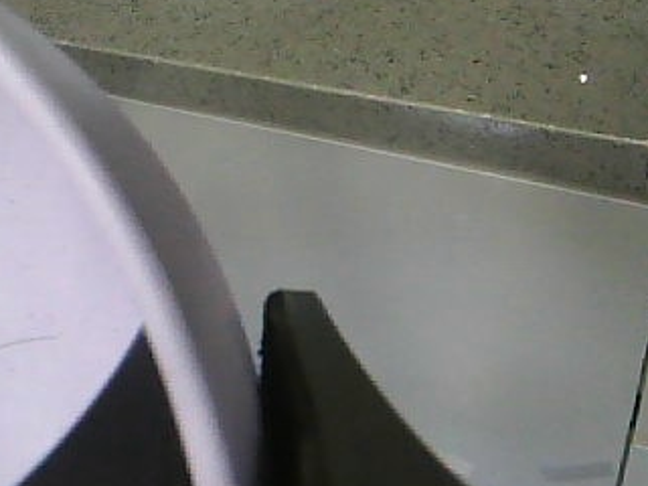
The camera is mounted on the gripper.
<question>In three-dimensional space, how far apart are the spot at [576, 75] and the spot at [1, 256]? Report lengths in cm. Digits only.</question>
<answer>38.7</answer>
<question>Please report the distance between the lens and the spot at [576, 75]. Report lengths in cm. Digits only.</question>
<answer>47.9</answer>
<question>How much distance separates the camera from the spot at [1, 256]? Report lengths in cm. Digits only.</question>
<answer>13.7</answer>
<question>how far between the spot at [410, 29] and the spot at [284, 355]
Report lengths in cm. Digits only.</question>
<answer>42.9</answer>
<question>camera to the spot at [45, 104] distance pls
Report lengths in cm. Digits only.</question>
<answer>8.9</answer>
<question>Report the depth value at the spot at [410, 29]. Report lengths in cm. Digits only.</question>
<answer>51.0</answer>
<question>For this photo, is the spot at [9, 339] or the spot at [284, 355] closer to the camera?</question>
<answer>spot at [284, 355]</answer>
